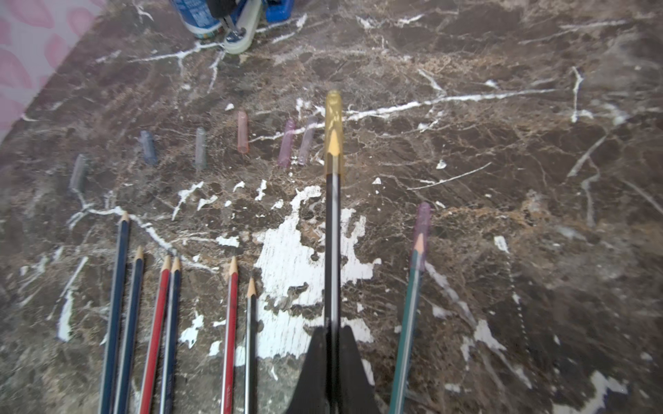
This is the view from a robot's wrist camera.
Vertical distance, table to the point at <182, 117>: 0.0 in
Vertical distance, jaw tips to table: 2.8 in
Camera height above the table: 6.9 in
